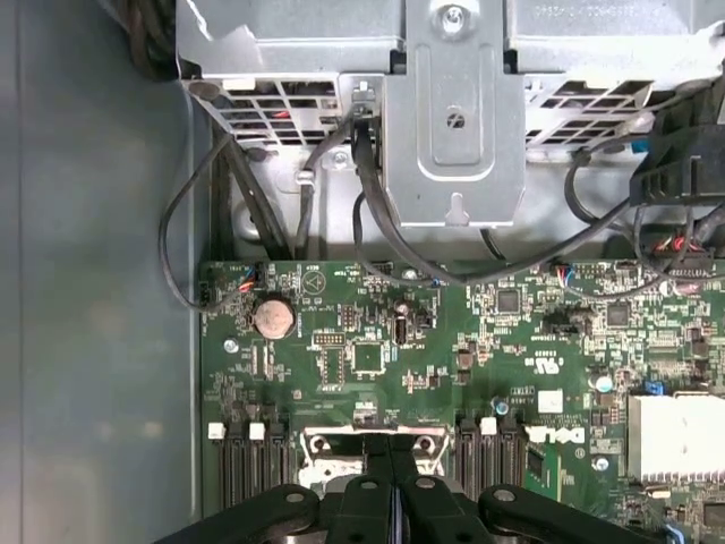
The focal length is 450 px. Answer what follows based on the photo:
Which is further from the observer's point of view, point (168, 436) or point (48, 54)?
point (168, 436)

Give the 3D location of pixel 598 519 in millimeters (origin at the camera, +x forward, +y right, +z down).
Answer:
(92, 49, 50)

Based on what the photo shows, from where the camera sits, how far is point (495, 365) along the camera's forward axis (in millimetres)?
237

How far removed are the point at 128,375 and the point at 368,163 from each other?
0.122 meters

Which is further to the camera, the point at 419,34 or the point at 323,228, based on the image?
the point at 323,228

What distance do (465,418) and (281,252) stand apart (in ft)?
0.435

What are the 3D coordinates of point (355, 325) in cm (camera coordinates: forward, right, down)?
(23.7, -0.2, 2.6)

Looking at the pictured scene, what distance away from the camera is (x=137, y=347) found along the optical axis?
17.8 centimetres

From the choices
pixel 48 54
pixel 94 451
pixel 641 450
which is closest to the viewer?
pixel 48 54

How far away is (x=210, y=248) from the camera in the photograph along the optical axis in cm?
24.9

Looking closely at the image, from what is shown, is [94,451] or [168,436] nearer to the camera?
[94,451]

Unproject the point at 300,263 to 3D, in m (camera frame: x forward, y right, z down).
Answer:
(0.238, -0.031, -0.007)

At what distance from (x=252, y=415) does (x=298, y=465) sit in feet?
0.118

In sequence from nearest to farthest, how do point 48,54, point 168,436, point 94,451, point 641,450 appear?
point 48,54 < point 94,451 < point 168,436 < point 641,450

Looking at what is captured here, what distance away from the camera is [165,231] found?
0.647ft

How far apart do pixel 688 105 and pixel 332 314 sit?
177 millimetres

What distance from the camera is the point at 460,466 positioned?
0.234m

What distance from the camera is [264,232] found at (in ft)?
0.807

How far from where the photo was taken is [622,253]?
0.248m

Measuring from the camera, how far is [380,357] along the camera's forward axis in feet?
0.778

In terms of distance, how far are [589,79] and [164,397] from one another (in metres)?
0.216

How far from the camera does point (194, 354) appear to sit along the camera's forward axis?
0.766 ft

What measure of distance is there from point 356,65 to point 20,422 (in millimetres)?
147
